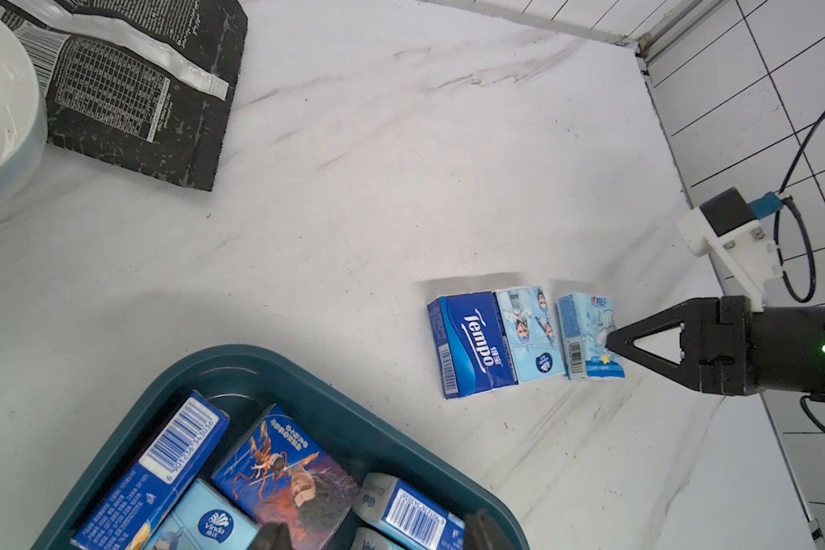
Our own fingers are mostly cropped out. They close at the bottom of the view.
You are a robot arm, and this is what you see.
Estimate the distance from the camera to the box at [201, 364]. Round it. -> 0.21 metres
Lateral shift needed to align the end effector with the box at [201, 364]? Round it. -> 0.08 metres left
